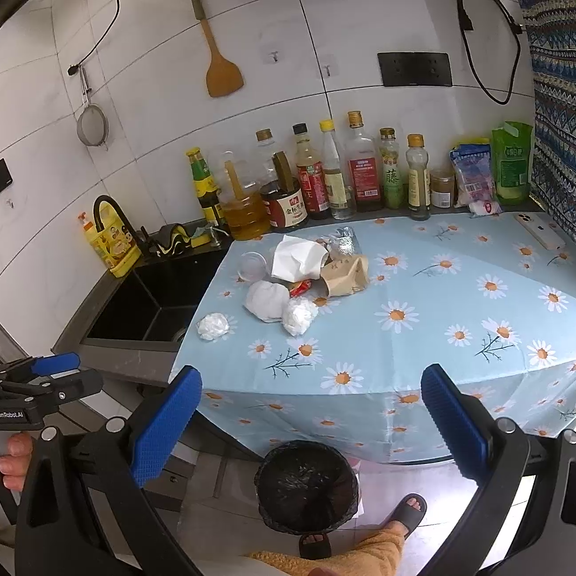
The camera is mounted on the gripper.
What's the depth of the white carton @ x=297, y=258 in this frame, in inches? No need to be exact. 18 in
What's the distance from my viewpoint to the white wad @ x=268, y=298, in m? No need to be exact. 0.45 m
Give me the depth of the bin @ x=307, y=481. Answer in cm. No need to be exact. 63 cm
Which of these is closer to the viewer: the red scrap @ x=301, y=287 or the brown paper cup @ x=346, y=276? The brown paper cup
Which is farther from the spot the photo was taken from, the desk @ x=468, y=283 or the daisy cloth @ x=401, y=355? The desk
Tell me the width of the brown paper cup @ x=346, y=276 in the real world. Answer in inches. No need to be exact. 3 in
